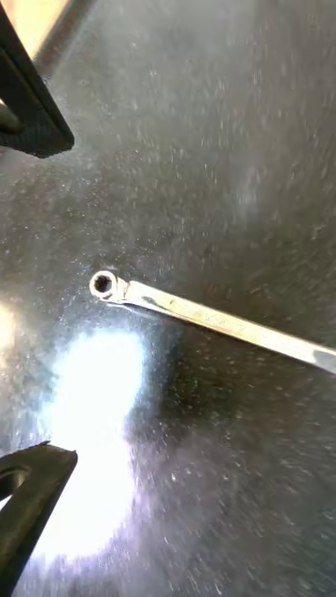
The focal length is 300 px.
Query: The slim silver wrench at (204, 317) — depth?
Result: The image puts the slim silver wrench at (204, 317) at a depth of 0.180 metres.
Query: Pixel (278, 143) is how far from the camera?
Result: In camera coordinates, pixel (278, 143) has a depth of 0.211 metres.
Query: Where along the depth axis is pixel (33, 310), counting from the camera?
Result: The z-distance from the camera to pixel (33, 310) is 0.201 metres.
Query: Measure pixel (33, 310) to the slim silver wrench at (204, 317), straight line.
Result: Straight-line distance, pixel (33, 310) to the slim silver wrench at (204, 317): 0.113 metres.
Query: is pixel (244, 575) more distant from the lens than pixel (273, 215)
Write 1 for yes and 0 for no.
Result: 0
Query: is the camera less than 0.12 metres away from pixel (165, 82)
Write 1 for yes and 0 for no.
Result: 0
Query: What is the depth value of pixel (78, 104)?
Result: Pixel (78, 104) is at a depth of 0.242 metres.
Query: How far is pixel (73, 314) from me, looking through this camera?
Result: The range from the camera to pixel (73, 314) is 0.196 metres.
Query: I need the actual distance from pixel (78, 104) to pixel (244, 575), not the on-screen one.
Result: The actual distance between pixel (78, 104) and pixel (244, 575) is close to 0.323 metres.
